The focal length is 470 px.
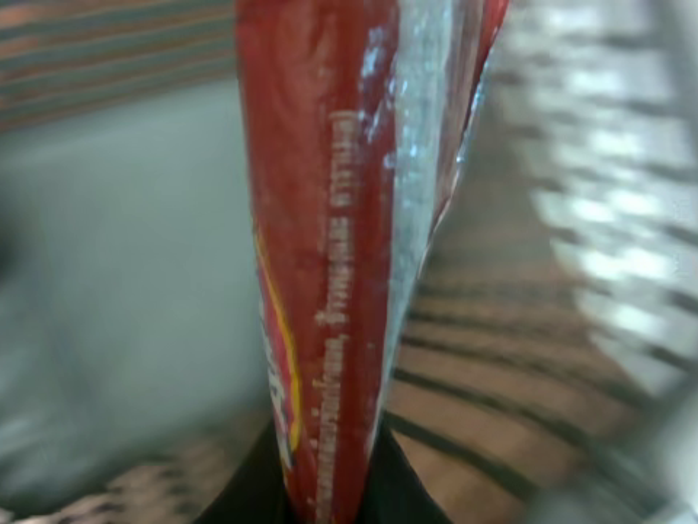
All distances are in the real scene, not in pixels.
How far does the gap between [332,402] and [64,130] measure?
12.86 inches

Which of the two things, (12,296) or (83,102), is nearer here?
(12,296)

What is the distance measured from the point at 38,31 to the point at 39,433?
0.256m

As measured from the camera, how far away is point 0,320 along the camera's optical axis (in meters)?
0.283

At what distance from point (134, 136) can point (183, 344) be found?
15.4 cm

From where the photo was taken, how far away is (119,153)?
325mm

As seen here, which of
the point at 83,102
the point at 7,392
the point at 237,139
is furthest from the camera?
the point at 237,139

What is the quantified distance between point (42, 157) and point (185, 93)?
11.0 cm

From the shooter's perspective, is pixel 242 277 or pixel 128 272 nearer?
pixel 128 272

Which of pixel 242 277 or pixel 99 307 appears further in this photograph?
pixel 242 277

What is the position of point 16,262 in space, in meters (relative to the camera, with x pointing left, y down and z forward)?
(0.214, 0.000, 0.290)

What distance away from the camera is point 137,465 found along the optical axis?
0.312m

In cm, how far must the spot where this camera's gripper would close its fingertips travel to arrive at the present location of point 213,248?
27.8

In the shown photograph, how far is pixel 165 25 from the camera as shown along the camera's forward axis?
0.325 m

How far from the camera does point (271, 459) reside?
6.8 centimetres

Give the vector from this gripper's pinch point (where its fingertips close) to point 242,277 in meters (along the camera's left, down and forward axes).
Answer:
(0.076, -0.022, 0.266)

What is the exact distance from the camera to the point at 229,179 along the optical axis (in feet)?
1.194

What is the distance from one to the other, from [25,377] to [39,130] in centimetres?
16.1

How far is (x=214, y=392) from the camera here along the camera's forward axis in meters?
0.341

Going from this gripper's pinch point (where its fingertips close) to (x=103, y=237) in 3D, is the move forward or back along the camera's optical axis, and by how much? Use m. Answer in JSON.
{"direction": "forward", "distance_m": 0.221}

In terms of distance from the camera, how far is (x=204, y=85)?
356 millimetres

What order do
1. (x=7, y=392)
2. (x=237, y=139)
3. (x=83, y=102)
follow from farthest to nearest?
(x=237, y=139)
(x=83, y=102)
(x=7, y=392)

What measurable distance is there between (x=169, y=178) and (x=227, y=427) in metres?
0.188

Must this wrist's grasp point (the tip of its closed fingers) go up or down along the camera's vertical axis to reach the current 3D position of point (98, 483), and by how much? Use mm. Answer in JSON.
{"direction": "down", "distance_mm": 112}

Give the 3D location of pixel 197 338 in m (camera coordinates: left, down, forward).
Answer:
(0.112, 0.056, 0.340)

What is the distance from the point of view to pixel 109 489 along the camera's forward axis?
302 millimetres

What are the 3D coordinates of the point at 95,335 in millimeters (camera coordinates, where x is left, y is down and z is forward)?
(172, 50, 308)
